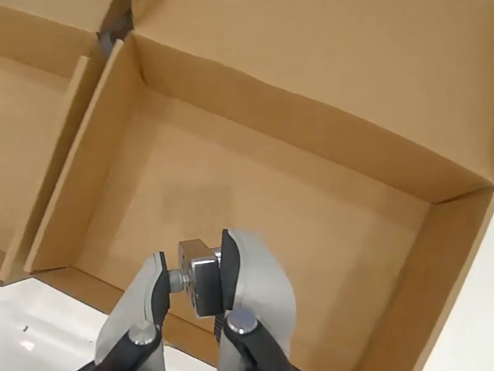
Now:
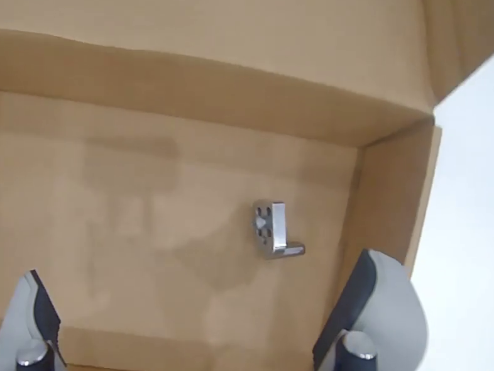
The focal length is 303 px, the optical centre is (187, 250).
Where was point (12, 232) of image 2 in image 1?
[149, 195]
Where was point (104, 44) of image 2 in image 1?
[271, 84]
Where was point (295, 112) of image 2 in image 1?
[387, 161]
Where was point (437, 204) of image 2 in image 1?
[489, 265]
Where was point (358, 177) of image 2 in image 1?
[426, 225]
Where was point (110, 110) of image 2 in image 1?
[247, 129]
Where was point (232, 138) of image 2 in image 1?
[332, 170]
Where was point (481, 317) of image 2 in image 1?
out of view
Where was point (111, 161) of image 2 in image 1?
[237, 164]
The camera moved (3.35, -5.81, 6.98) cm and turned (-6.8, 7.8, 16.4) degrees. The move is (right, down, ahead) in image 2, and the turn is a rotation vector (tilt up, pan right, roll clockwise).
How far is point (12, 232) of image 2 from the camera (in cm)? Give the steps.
Match in image 1: (149, 195)
Lens distortion: too large to triangulate
Estimated depth ≈ 21.6 cm
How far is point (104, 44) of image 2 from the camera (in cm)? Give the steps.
Match in image 1: (271, 84)
Lens distortion: too large to triangulate
Estimated depth ≈ 14.6 cm
